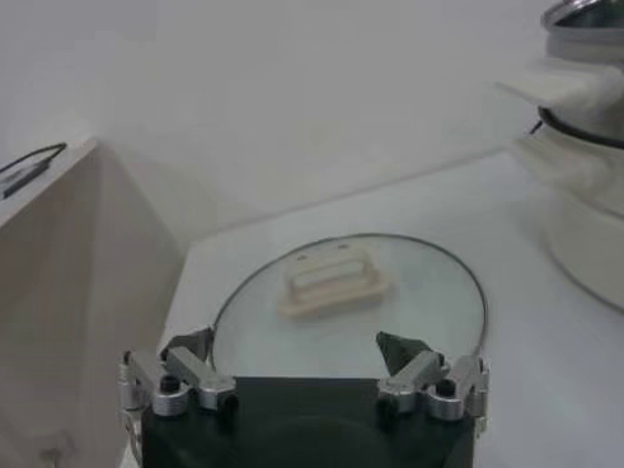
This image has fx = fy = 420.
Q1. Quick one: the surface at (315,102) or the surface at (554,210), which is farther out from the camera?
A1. the surface at (315,102)

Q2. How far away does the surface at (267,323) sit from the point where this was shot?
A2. around 44.2cm

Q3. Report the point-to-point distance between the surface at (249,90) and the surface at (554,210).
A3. around 39.4cm

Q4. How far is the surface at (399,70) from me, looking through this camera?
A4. around 58.0cm

